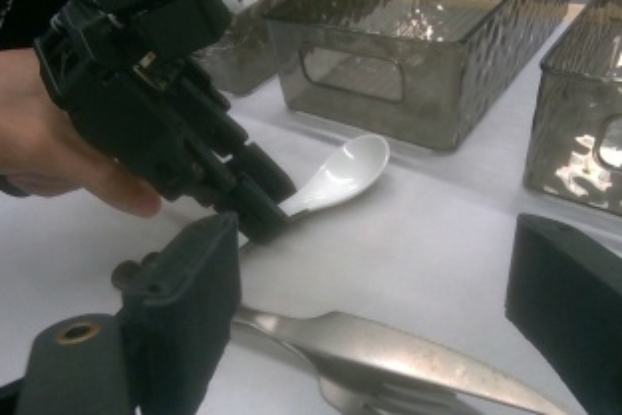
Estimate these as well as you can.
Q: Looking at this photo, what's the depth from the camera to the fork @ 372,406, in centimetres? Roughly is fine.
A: 18cm.
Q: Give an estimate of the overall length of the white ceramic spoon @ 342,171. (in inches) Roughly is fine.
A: 3in.
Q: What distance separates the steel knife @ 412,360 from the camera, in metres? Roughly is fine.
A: 0.19m.
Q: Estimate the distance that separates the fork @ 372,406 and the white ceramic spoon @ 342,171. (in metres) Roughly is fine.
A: 0.15m.
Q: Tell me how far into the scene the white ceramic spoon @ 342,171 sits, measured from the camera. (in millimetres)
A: 281mm.
